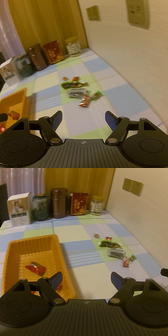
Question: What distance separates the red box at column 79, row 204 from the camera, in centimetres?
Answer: approx. 58.5 centimetres

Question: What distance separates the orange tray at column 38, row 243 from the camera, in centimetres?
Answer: approx. 36.1 centimetres

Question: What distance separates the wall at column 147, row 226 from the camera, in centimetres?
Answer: approx. 44.0 centimetres

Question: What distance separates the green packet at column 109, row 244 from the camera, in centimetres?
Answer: approx. 44.1 centimetres

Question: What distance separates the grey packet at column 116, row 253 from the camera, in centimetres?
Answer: approx. 40.5 centimetres

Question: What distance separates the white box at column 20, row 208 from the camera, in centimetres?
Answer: approx. 42.1 centimetres

